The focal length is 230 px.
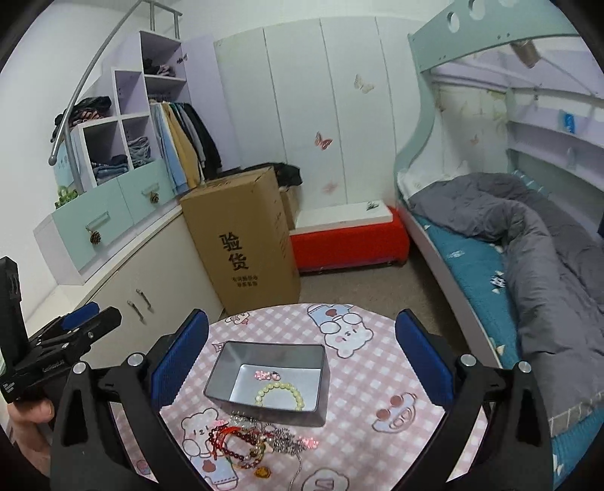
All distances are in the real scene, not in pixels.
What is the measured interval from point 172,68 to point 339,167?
143.4 cm

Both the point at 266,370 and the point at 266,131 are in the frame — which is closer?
the point at 266,370

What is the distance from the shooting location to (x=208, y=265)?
3.929 ft

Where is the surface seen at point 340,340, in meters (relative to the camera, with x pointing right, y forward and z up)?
(0.061, 0.340, -0.147)

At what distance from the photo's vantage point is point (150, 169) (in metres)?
0.94

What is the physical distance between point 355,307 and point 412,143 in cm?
146.4

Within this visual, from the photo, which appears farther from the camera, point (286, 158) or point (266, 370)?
point (286, 158)

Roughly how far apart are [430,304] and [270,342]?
3.780 feet

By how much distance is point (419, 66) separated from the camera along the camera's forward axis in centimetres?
106.5

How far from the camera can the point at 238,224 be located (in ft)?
3.46

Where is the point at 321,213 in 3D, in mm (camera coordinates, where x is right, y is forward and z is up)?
(142, 1626, 231)

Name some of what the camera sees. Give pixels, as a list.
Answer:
- grey quilt [529,242]

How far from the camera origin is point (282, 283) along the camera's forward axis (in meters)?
1.23

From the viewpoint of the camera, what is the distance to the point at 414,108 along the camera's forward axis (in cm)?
127.1

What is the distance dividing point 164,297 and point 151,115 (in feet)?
3.15

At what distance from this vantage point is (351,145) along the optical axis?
1475 mm

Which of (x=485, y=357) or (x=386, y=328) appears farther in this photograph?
(x=485, y=357)

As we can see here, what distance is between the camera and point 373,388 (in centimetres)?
25.8
